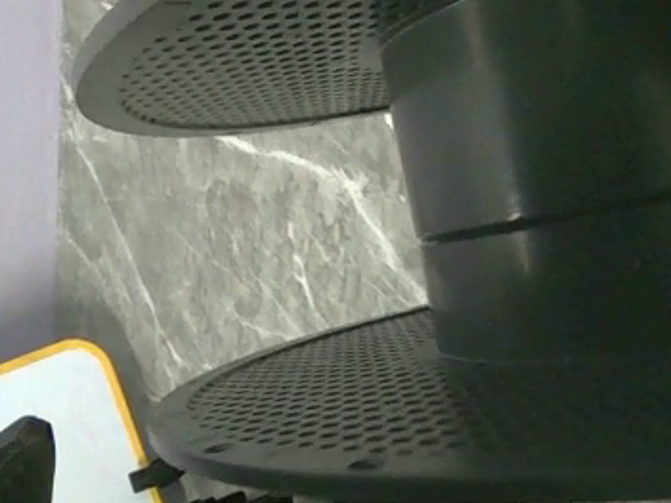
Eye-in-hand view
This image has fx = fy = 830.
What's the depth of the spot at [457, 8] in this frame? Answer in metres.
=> 0.138 m
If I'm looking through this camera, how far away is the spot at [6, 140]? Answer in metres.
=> 0.526 m
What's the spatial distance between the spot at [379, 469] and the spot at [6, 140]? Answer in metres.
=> 0.492 m
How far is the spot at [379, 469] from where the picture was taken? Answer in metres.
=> 0.097 m
